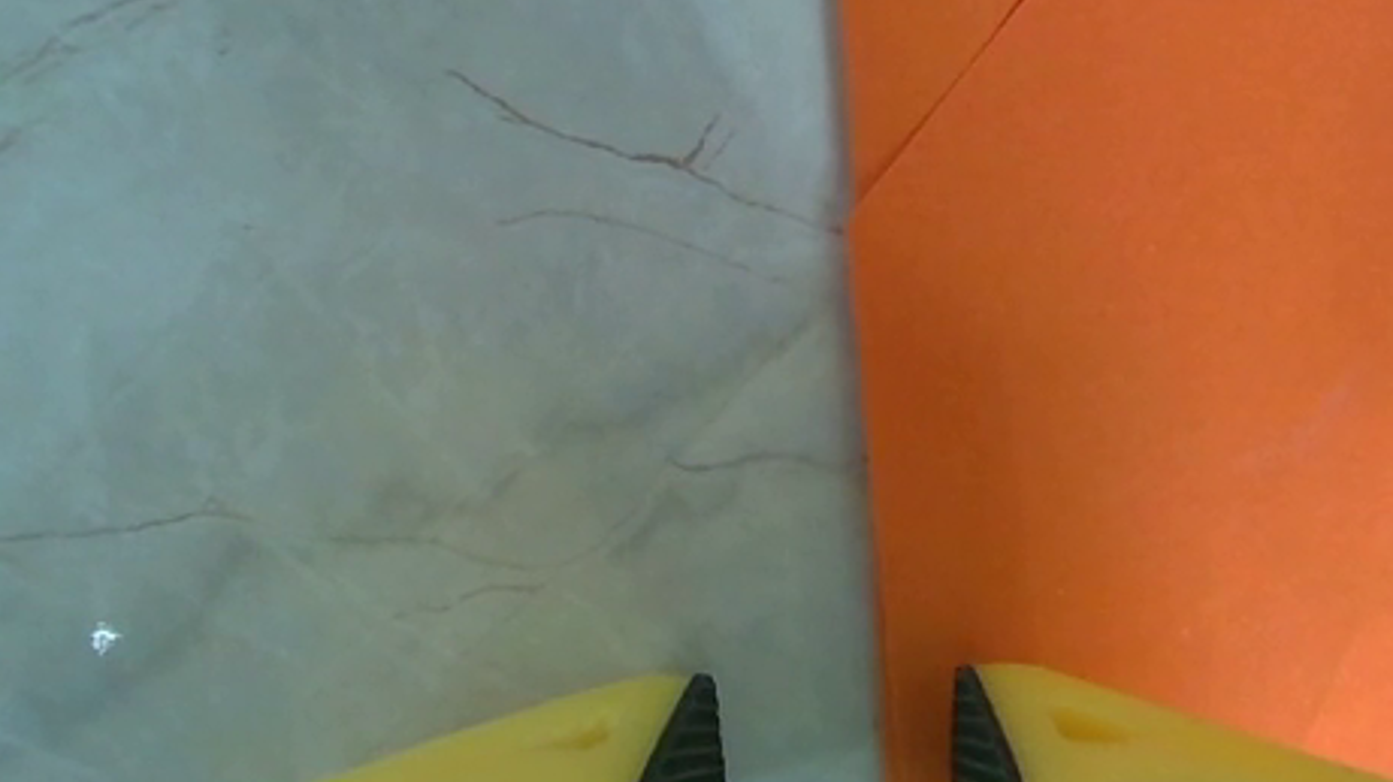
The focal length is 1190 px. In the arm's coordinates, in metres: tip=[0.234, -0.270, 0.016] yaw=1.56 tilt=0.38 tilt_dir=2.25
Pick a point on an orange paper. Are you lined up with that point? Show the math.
Orange paper: at (1291, 243)
Where the gripper would land: (822, 711)
Error right in the picture ≈ 0.038 m
Error up in the picture ≈ 0.036 m
Picture right, in the arm's axes = (cos(yaw), sin(yaw)) = (cos(1.56), sin(1.56)) = (0.011, 1.000)
Picture up, in the arm's axes = (-sin(yaw), cos(yaw)) = (-1.000, 0.011)
Move = error right · picture right + error up · picture up = 0.038 · (0.011, 1.000) + 0.036 · (-1.000, 0.011) = (-0.036, 0.038) m
Target = tip + move = (0.234, -0.270) + (-0.036, 0.038) = (0.198, -0.232) m
Distance to move = √((-0.036)² + 0.038²) = 0.052 m
Lined up (within 0.02 m)? 0.052 ≥ 0.02, so no
